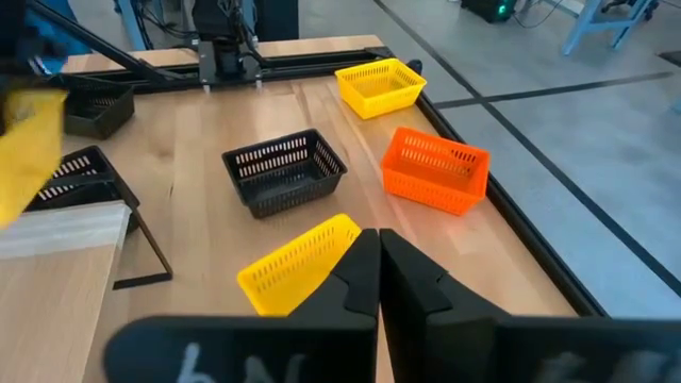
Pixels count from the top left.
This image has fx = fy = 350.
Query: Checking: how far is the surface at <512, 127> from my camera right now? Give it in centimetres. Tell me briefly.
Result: Approximately 207.3 cm.
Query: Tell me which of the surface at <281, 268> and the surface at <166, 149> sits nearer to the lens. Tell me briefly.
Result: The surface at <281, 268> is in front.
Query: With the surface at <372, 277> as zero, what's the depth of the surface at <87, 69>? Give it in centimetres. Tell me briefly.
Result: About 66.9 cm further away.
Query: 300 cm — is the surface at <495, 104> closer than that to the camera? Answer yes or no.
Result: yes
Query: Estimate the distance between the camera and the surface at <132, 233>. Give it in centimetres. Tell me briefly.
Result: About 46.6 cm from the camera.
